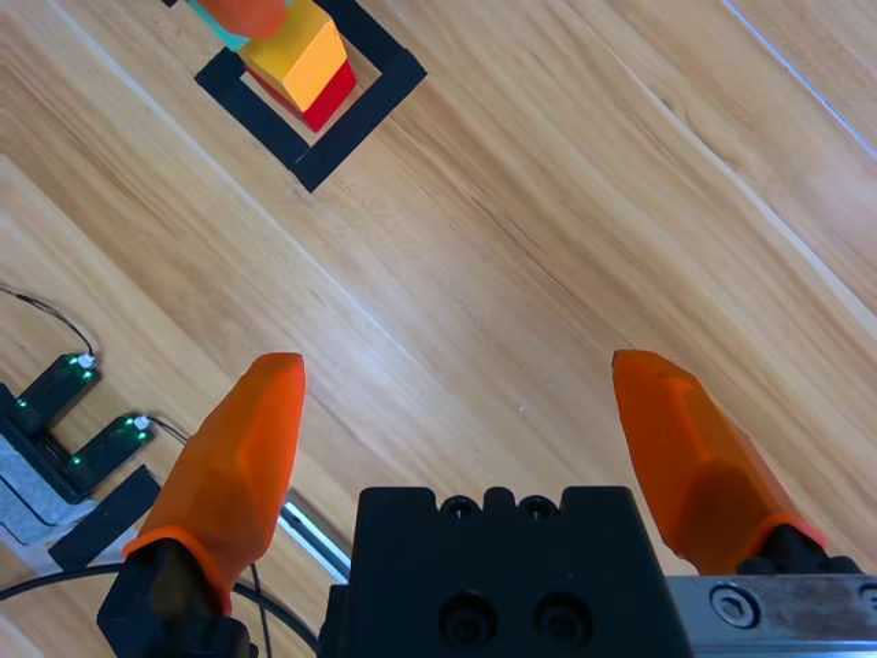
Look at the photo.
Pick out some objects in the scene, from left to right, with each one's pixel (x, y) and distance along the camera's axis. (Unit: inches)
1. black electronic device: [52, 394], 13.1 in
2. black electronic device: [122, 437], 13.2 in
3. yellow block: [299, 61], 9.8 in
4. red block: [343, 82], 12.0 in

